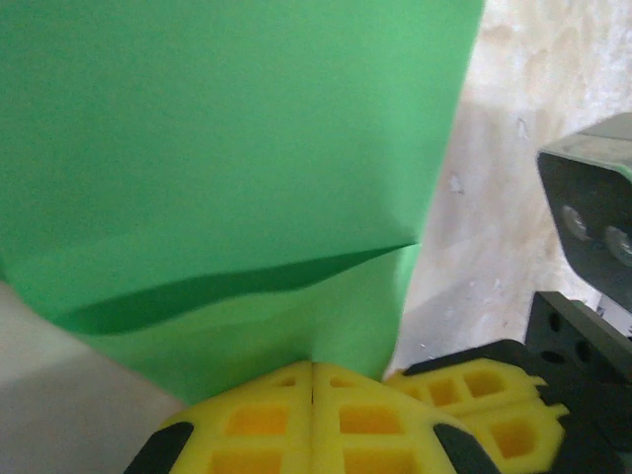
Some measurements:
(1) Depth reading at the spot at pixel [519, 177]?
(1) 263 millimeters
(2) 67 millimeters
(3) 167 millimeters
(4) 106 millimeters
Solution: 3
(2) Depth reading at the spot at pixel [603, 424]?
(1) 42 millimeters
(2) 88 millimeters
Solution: 2
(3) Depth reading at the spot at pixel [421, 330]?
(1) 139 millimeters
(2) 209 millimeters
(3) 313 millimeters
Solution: 1
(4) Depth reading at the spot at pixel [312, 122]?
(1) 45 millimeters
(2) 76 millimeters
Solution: 2
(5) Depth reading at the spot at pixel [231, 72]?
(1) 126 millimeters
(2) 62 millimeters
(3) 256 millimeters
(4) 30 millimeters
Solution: 2
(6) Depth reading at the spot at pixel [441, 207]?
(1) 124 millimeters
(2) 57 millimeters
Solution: 1
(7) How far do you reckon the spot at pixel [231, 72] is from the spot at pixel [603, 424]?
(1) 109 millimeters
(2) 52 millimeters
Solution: 1
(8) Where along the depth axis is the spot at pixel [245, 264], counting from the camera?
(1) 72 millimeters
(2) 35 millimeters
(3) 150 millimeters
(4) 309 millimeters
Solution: 1
